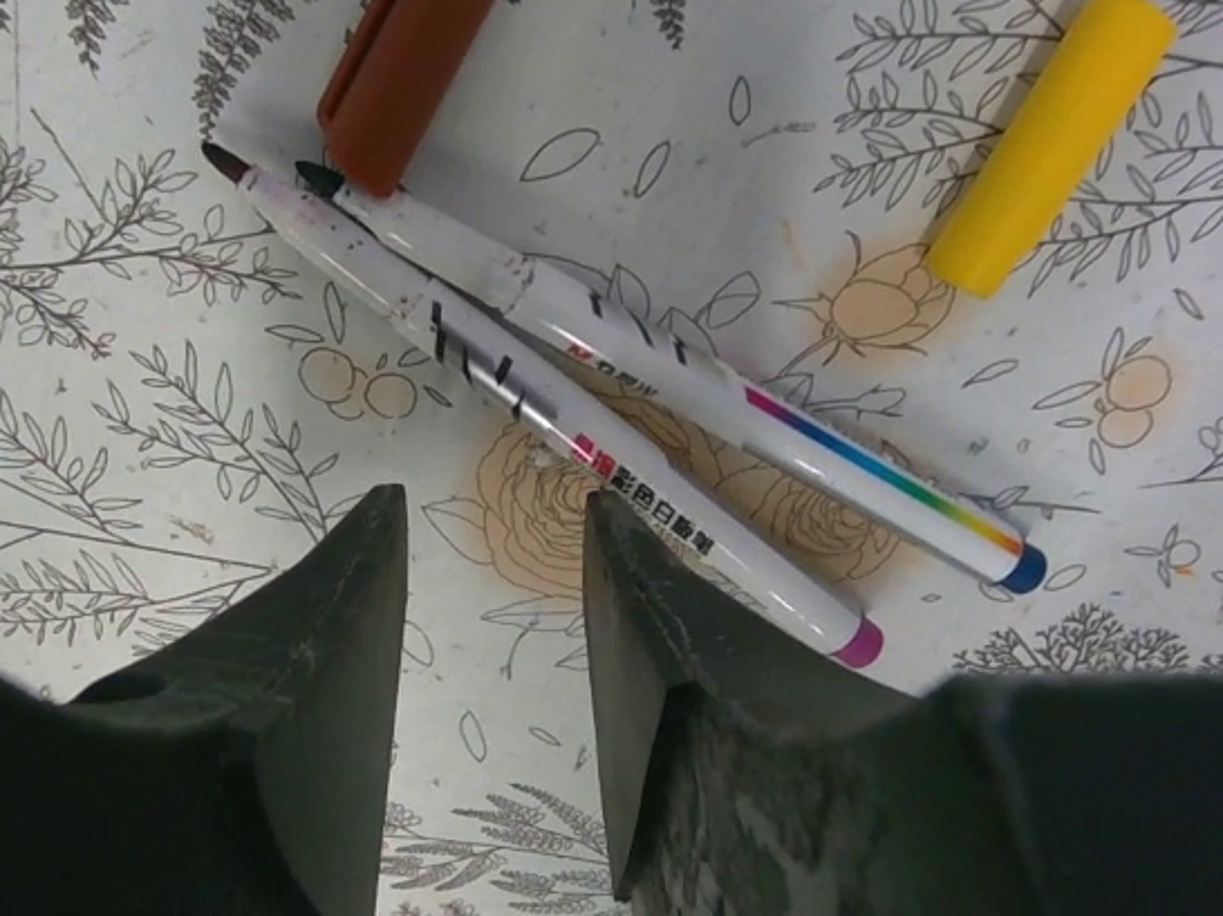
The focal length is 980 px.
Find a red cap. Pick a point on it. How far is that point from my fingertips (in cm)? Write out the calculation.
Where the fingertips would meet: pixel (493, 503), depth ~ 14.9 cm
Red cap: pixel (426, 27), depth ~ 12.4 cm
Forward = object depth - fingertip depth = 12.4 - 14.9 = -2.5 cm
Right of the fingertips ~ -0.8 cm
Down from the fingertips ~ -6.4 cm
Distance = sqrt(forward**2 + right**2 + down**2) = sqrt((-2.5)**2 + (-0.8)**2 + (-6.4)**2) = 6.9 cm
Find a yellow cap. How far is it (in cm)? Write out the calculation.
Pixel: (1047, 135)
Edge pixels: (1011, 118), (1092, 170)
Size in the image = sqrt((1092 - 1011)**2 + (170 - 118)**2) = 96 px
True size ~ 1.3 cm
Depth = focal length * true size / size in the image = 980 * 1.3 / 96 = 13.3 cm
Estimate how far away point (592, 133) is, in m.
0.138
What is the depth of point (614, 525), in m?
0.123
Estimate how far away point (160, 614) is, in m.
0.173
